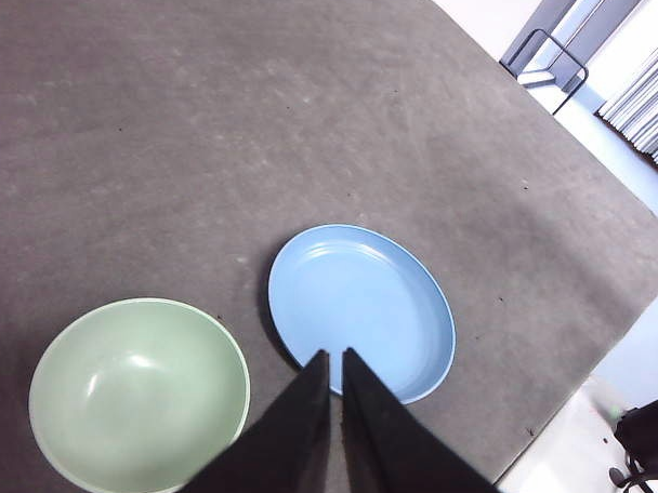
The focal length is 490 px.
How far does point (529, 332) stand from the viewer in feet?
1.905

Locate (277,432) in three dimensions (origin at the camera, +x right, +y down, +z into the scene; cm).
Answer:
(-0.9, 3.2, 8.3)

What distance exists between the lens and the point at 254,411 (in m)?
0.407

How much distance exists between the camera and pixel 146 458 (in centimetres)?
35.2

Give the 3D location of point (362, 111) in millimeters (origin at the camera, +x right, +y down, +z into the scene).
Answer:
(49, -199, 725)

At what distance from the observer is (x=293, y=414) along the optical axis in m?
0.089

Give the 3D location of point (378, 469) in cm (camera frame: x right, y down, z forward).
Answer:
(0.7, 3.4, 7.4)

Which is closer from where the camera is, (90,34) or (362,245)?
(362,245)

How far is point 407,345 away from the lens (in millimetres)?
490

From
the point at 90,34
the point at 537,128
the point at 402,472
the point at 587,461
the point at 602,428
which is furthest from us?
the point at 537,128

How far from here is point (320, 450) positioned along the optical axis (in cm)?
10.2

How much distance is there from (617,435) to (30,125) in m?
0.681

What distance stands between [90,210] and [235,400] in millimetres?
228

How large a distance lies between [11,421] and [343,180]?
417 mm

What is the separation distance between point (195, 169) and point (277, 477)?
49.5 centimetres

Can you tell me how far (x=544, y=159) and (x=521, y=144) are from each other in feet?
0.164

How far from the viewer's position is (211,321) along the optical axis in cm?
38.2

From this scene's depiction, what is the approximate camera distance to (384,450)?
0.077m

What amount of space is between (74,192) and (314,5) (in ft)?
1.943

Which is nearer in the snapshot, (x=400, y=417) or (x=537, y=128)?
(x=400, y=417)

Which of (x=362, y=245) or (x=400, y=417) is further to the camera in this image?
(x=362, y=245)

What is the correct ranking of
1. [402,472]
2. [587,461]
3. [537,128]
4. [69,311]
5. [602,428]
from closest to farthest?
1. [402,472]
2. [69,311]
3. [587,461]
4. [602,428]
5. [537,128]

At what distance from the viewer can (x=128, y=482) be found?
0.318m
